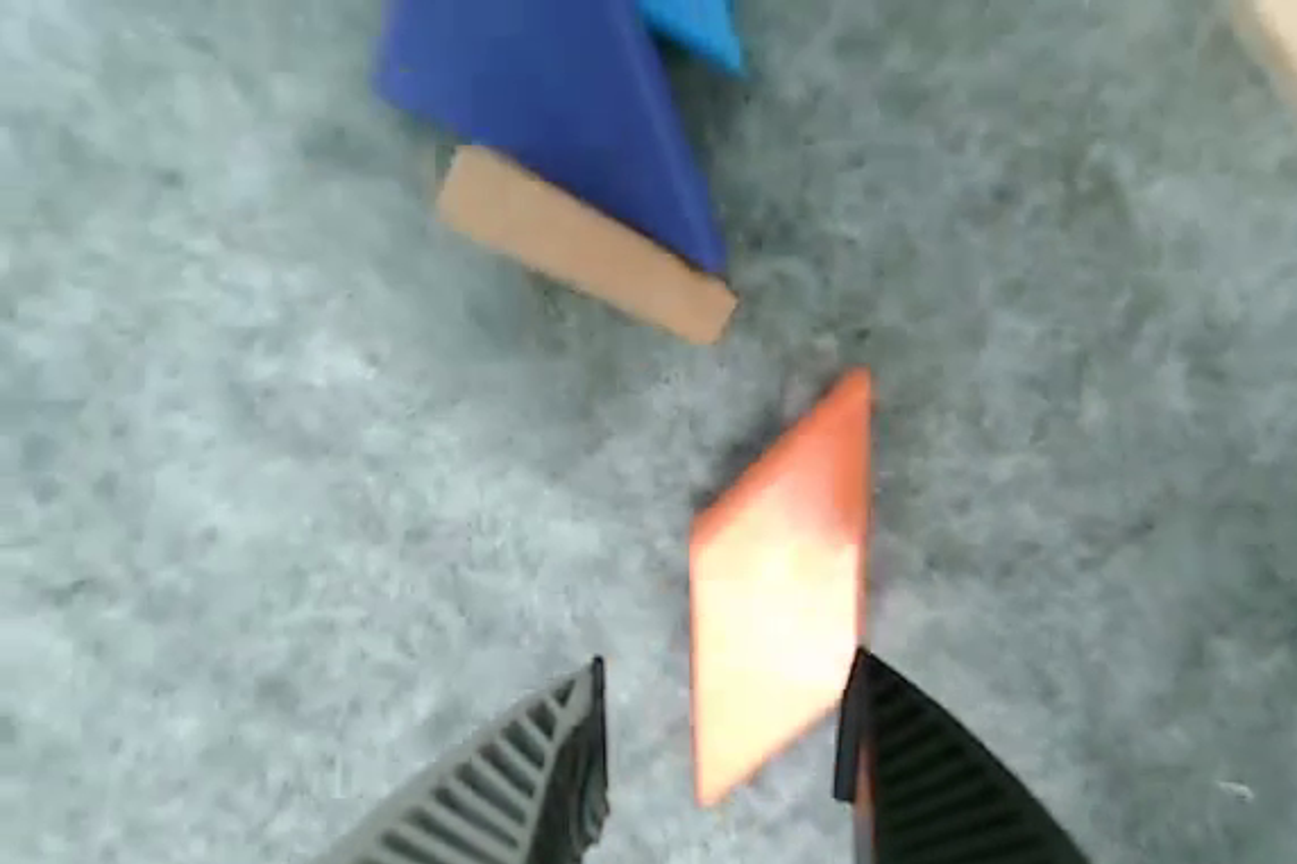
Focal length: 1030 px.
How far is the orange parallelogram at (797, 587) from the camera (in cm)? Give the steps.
Real size ≈ 2.6 cm
Edge pixels: (690, 587), (867, 587)
Apparent size = 867 − 690 = 177 px
Depth = focal length × real size / apparent size = 1030 × 2.6 / 177 = 15.1 cm
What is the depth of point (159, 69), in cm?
13.5
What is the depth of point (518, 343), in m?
0.147
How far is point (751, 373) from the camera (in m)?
0.147
